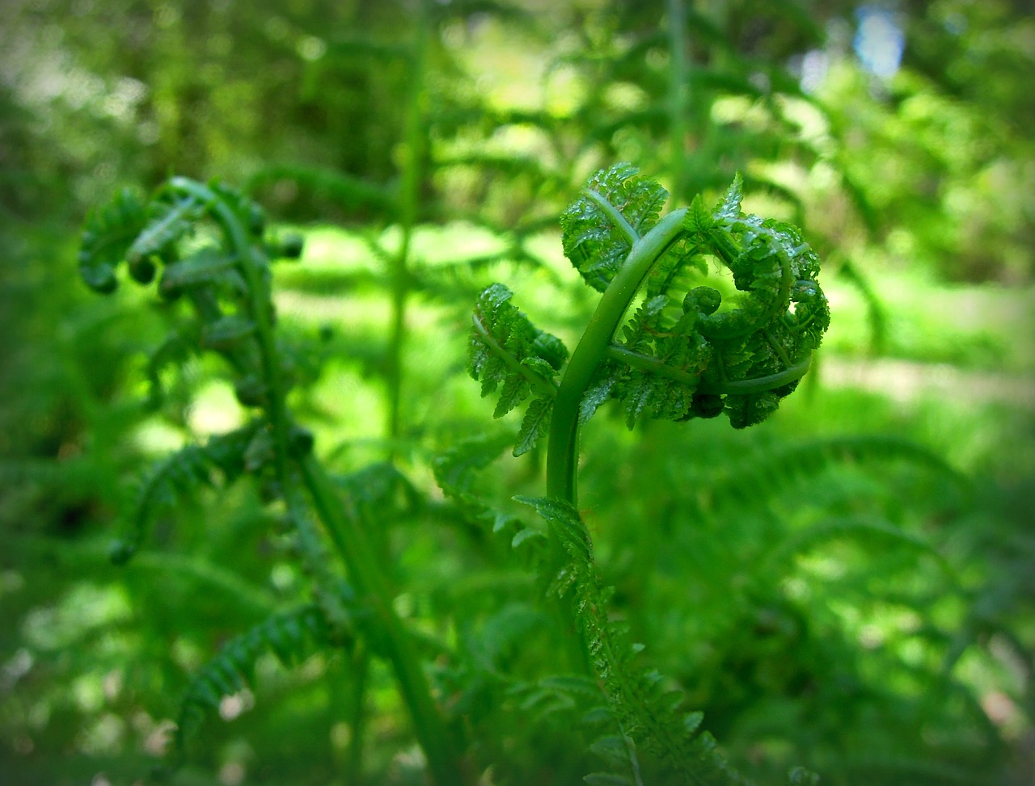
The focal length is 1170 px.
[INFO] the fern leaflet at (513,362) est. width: 1.8 cm.
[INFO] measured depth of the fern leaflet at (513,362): 21.6 cm.
